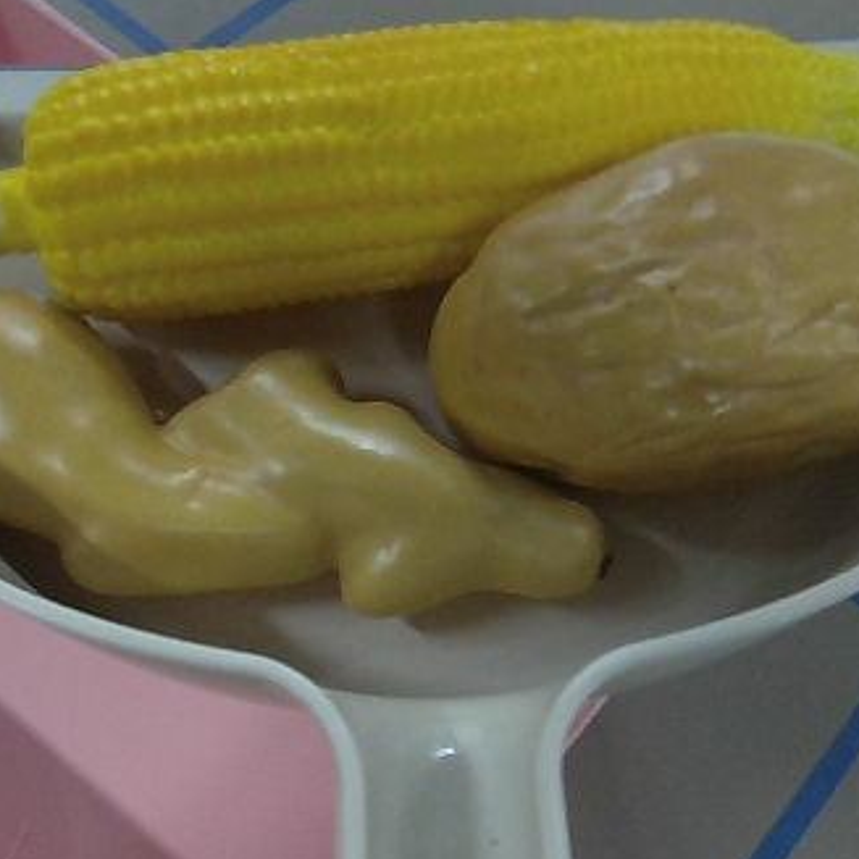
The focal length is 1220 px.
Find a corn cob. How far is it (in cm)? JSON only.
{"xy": [200, 182], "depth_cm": 20.8}
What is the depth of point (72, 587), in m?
0.210
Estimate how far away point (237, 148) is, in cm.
20.6
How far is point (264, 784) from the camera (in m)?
0.404
